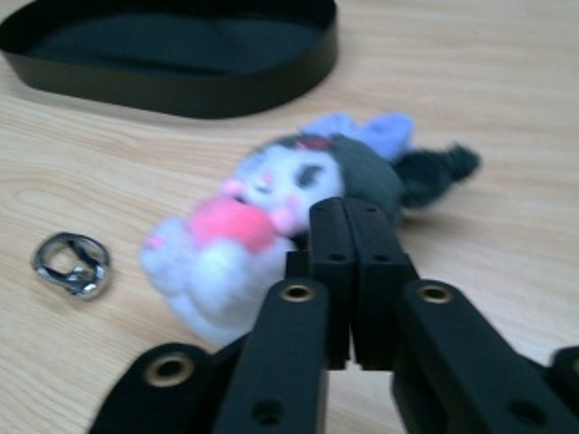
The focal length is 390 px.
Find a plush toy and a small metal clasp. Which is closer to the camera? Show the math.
Plush toy: at (212, 254), depth ~ 11.7 cm
Small metal clasp: at (84, 281), depth ~ 17.2 cm
Compare the depths: 11.7 < 17.2
Closer to the camera: plush toy
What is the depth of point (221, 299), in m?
0.116
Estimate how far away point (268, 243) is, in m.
0.113
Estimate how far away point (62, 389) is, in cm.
15.0
